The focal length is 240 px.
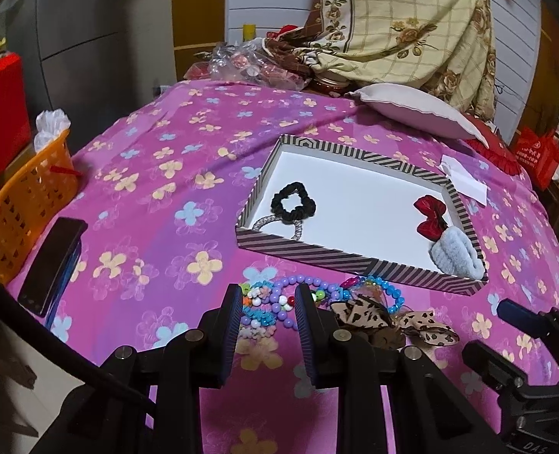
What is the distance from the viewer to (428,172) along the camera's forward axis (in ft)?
1.194

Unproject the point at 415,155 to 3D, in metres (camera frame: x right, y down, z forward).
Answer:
(0.330, -0.172, 0.484)

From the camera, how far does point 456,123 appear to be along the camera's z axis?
0.465 metres

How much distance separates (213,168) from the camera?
0.358m

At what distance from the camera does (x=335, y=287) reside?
23.4 cm

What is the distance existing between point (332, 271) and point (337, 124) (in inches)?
16.67

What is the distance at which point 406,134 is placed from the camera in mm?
565

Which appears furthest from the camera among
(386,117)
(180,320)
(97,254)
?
(386,117)

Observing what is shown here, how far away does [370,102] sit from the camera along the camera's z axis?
0.488 metres

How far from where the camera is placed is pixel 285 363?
0.189 m

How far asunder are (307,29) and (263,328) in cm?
109.6

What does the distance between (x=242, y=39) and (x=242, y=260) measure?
4.017 ft

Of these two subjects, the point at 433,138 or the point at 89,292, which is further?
the point at 433,138

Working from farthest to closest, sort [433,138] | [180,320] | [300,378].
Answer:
[433,138], [180,320], [300,378]

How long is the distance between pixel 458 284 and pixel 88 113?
1445 millimetres

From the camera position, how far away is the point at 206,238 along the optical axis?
0.905 feet

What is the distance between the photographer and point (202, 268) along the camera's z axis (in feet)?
0.815

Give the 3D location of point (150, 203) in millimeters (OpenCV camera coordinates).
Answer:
(-185, -35, 304)

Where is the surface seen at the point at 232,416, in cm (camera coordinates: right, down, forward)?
(-3.8, 16.2, 15.1)

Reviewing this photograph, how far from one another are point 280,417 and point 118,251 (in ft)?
0.868

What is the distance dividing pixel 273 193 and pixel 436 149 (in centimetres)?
50.9

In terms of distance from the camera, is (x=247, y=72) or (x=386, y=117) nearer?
(x=386, y=117)

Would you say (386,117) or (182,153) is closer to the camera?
(182,153)
